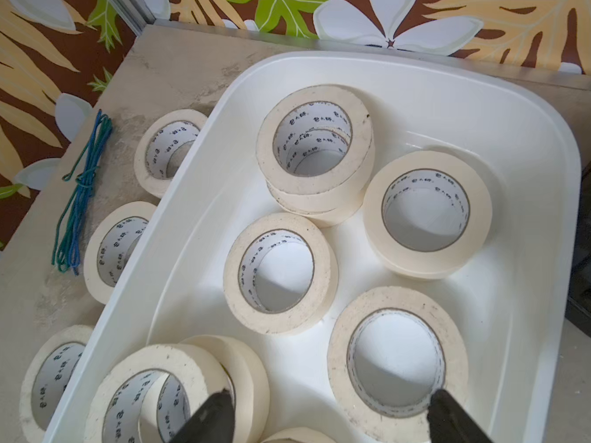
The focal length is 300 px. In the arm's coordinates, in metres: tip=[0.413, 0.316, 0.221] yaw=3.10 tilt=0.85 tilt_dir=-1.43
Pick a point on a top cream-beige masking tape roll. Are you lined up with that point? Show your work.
Top cream-beige masking tape roll: pixel (168, 139)
Spot straight below the gripper: (370, 378)
Gap right in the image ~ -0.260 m
Gap up in the image ~ 0.272 m
Image right, in the arm's axes = (cos(yaw), sin(yaw)) = (cos(3.10), sin(3.10)) = (-0.999, 0.042)
Image up, in the arm's axes = (-sin(yaw), cos(yaw)) = (-0.042, -0.999)
Move = gap right * image right + gap up * image up = -0.260 * (-0.999, 0.042) + 0.272 * (-0.042, -0.999) = (0.248, -0.283) m
Target = tip + move = (0.413, 0.316) + (0.248, -0.283) = (0.661, 0.033) m
Length of the move = sqrt(0.248**2 + (-0.283)**2) = 0.376 m
Lined up (within 0.02 m)? 0.376 >= 0.02, so no
